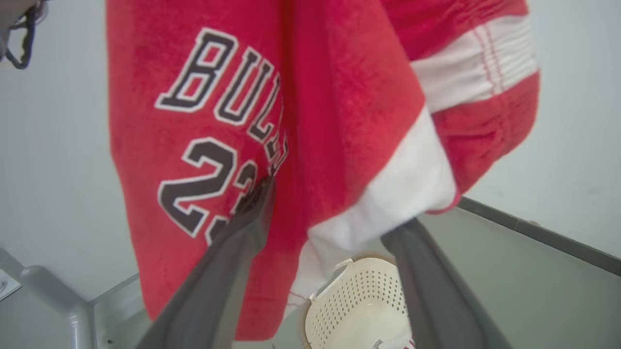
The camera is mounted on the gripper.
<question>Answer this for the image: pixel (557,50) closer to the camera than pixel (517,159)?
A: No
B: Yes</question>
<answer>B</answer>
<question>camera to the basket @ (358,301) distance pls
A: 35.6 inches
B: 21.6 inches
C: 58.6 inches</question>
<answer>B</answer>
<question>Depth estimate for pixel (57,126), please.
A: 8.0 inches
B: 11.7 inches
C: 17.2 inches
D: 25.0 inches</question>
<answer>C</answer>
